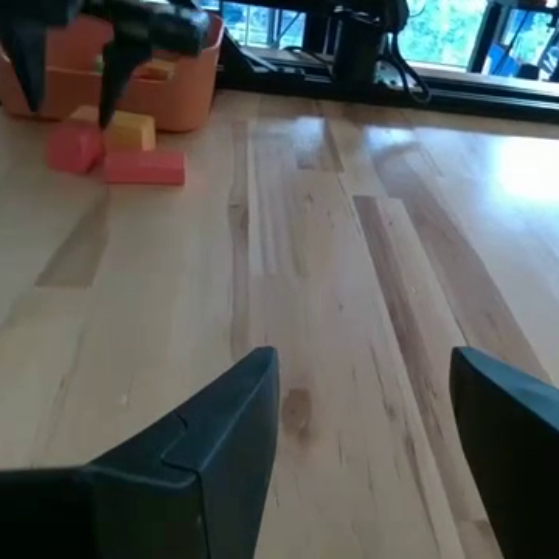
1. To centre the orange bin at column 174, row 98 in the photo, should the orange bin at column 174, row 98 be slid left or right, as seen from the camera?
A) right B) left
A)
2. Would shoving the orange bin at column 174, row 98 rightward bring it closer to the middle of the picture?
A) yes B) no
A)
